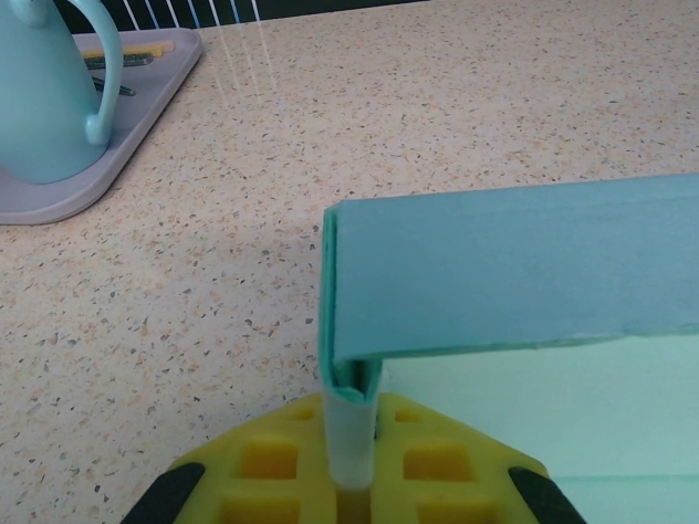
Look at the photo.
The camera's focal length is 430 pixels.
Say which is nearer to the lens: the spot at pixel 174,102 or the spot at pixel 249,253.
spot at pixel 249,253

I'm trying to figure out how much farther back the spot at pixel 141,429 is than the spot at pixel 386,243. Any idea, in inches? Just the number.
3.5

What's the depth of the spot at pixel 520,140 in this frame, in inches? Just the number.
9.4

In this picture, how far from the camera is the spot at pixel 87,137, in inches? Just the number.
9.7

